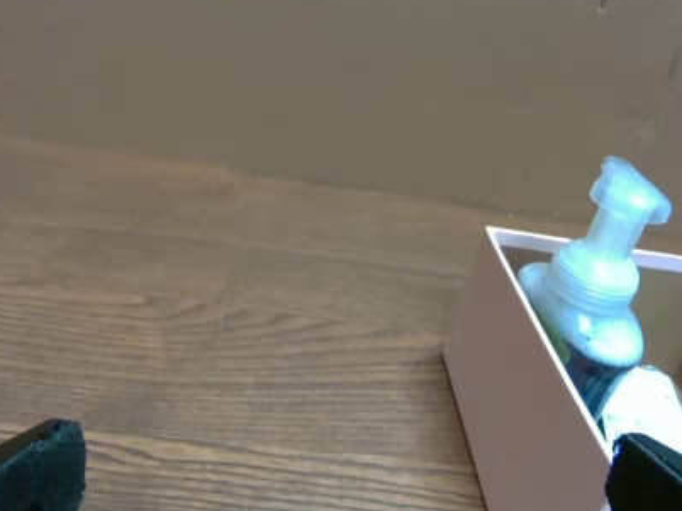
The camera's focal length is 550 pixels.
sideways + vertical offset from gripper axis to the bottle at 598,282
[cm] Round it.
In the tool frame, pointing the fingers straight at the bottle at 598,282 calls for a shift of 12 cm to the right and 6 cm down.
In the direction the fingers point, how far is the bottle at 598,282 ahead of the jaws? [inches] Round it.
About 6 in.
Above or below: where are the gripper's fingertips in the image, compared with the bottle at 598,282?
In the image, the gripper's fingertips are below the bottle at 598,282.
